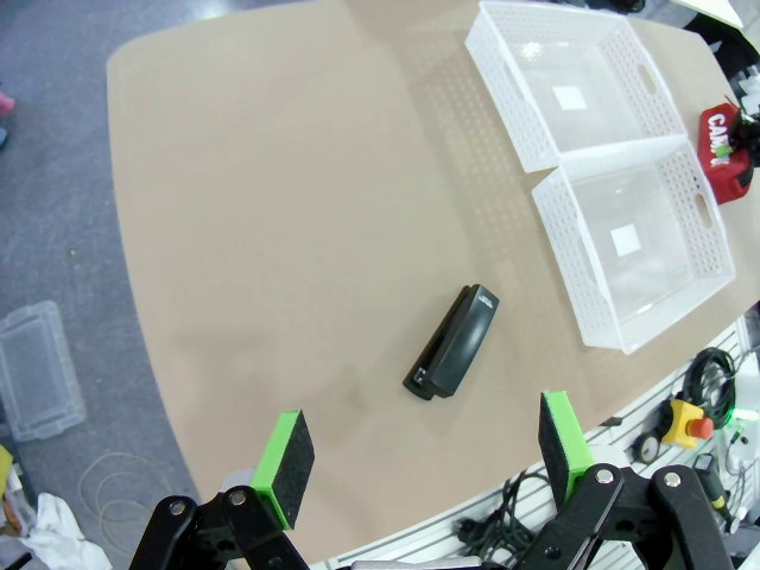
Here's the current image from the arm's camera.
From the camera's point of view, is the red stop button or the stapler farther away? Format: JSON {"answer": "red stop button"}
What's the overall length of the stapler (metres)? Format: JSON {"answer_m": 0.120}
